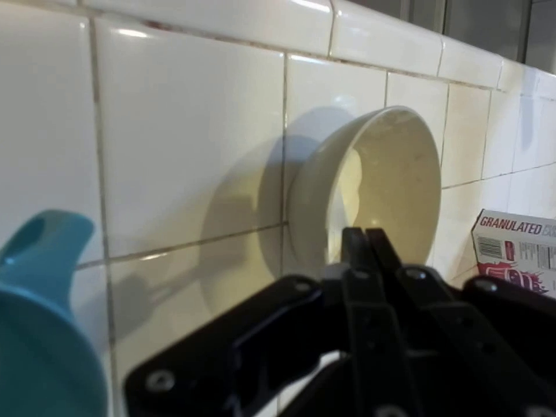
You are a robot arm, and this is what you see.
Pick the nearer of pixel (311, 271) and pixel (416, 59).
pixel (311, 271)
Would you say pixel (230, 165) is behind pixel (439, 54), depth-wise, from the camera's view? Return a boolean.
false
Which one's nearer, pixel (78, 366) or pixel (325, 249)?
pixel (78, 366)
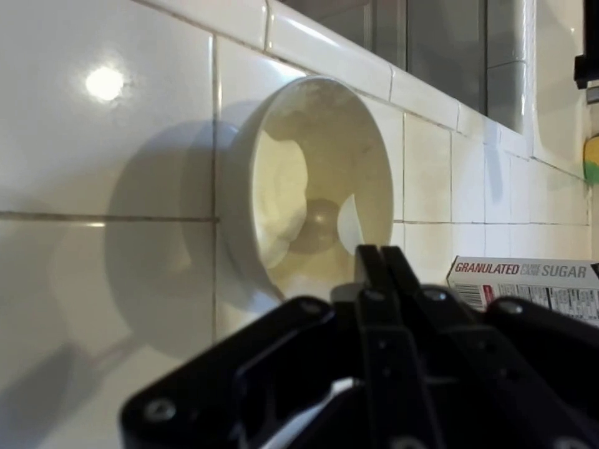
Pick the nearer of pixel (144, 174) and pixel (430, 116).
pixel (144, 174)
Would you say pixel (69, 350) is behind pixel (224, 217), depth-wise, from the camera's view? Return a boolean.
false
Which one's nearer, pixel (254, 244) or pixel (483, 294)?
pixel (254, 244)
